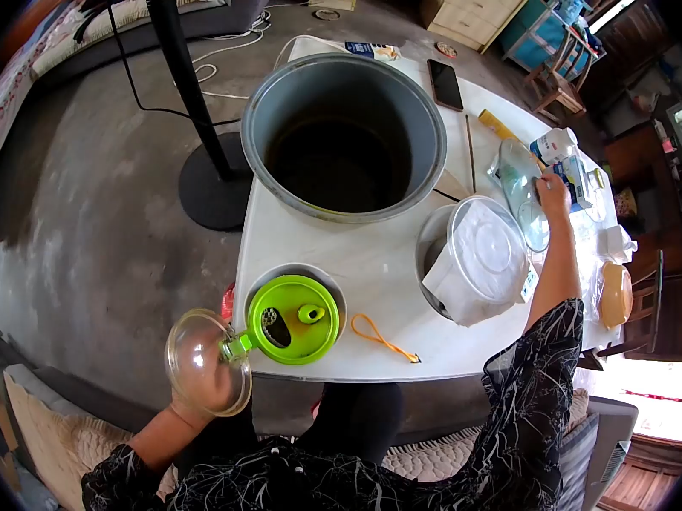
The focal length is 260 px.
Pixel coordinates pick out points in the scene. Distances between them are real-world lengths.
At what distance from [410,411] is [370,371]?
1.962 ft

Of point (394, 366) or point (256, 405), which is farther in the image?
point (256, 405)

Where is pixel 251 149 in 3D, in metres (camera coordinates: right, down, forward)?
(-0.093, -0.111, 0.248)

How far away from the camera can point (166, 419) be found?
0.804 ft

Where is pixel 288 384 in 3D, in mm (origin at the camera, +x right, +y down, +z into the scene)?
(-167, 407, 747)

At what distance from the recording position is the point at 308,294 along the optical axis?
0.221 meters

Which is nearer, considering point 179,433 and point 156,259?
point 179,433

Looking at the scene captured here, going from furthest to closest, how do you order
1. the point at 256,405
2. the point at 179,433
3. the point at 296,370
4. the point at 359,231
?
the point at 256,405 → the point at 359,231 → the point at 296,370 → the point at 179,433

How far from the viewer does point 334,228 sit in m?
0.398

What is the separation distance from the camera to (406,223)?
42.6 cm

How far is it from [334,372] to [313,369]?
3.3 cm

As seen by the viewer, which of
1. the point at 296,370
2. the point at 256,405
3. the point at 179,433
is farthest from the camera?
the point at 256,405

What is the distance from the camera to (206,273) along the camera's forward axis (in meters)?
0.770

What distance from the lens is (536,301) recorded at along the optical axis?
29.1cm

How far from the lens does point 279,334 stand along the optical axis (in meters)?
0.263

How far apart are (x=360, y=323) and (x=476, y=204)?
0.783 ft

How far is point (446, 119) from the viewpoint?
486 millimetres

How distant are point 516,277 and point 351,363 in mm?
271

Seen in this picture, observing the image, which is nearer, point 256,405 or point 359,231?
point 359,231

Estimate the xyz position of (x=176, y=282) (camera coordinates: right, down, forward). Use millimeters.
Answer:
(-546, 88, 745)

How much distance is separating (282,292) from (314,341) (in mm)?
51

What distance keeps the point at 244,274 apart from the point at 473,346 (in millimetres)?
415

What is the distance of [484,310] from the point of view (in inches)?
11.65
